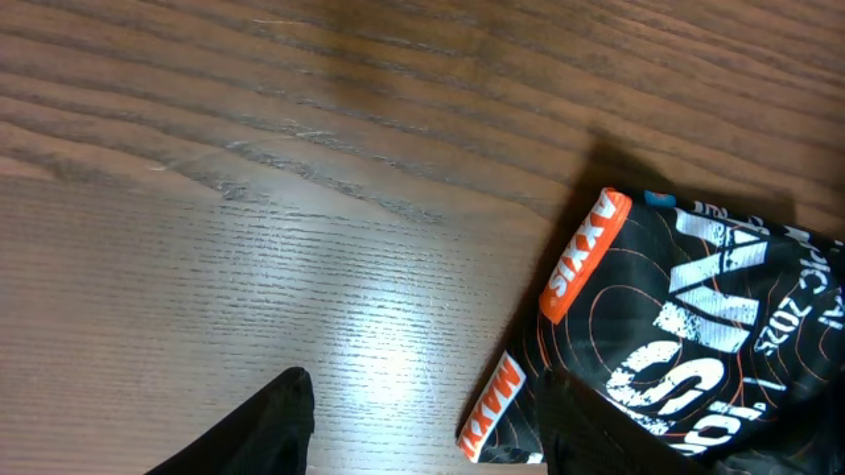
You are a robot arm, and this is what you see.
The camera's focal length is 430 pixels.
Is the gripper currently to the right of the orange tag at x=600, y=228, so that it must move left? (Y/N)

N

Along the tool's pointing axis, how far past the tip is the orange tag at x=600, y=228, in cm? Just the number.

8.7

